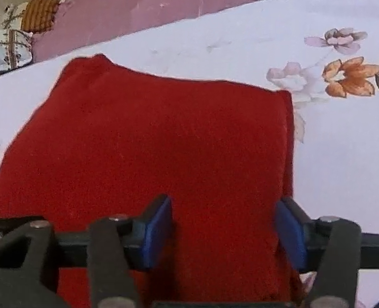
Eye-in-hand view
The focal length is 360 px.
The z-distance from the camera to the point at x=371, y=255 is 8.7cm.
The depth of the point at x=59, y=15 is 186.3cm.
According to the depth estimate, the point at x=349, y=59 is 29.3cm from the camera.
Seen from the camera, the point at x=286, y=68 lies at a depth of 31.3cm.
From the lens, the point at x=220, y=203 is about 16.1cm away.
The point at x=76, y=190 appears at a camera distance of 18.6cm.
